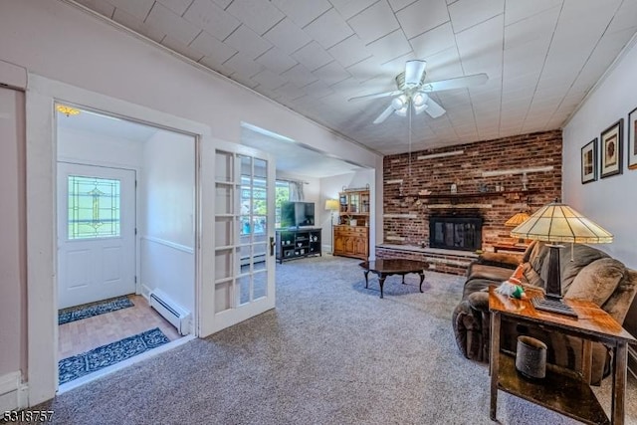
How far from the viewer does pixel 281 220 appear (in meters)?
7.07

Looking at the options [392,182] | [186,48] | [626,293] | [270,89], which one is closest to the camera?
[626,293]

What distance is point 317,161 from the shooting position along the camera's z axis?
19.6 feet

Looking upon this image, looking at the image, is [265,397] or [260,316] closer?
[265,397]

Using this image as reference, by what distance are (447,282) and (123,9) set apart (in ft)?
16.6

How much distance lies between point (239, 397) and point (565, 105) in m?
4.78

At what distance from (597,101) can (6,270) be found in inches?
208

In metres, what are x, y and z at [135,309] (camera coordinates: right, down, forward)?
(-2.47, 1.30, 3.47)

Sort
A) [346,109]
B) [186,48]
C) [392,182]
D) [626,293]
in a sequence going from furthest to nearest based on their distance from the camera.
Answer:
[392,182] > [346,109] > [186,48] > [626,293]

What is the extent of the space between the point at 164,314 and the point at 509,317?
136 inches

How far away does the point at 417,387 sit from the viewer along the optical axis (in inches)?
70.8

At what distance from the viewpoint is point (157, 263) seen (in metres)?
3.56

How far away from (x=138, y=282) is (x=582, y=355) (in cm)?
518

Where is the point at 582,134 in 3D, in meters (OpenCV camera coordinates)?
(3.42, -1.00, 3.32)

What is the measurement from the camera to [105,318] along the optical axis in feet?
10.4

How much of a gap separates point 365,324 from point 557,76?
10.5 feet

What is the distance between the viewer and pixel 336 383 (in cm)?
183

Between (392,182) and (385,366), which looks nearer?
(385,366)

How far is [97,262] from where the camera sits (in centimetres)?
371

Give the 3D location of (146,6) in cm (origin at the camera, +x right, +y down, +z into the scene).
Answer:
(-116, -139, 173)

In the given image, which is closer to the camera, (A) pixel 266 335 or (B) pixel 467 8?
(B) pixel 467 8

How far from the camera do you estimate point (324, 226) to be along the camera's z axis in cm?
827

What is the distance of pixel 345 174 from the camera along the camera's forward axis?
25.2 feet
